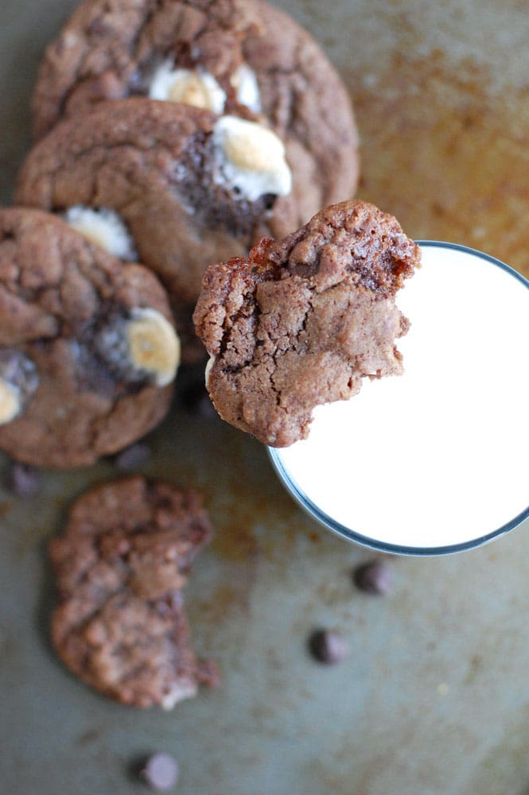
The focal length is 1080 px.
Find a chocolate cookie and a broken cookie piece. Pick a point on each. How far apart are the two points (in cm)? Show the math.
Chocolate cookie: pixel (162, 187), depth ≈ 26.6 cm
Broken cookie piece: pixel (304, 319), depth ≈ 21.8 cm
Gap across the image ≈ 4.9 cm
Depth gap = 26.6 - 21.8 = 4.8 cm
Distance = √(gap across the image² + depth gap²) = √(4.9² + 4.8²) = 6.9 cm
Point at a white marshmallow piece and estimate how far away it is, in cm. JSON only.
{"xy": [250, 158], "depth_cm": 26.0}
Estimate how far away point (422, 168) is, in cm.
30.1
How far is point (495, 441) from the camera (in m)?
0.245
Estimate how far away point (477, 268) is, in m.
0.249
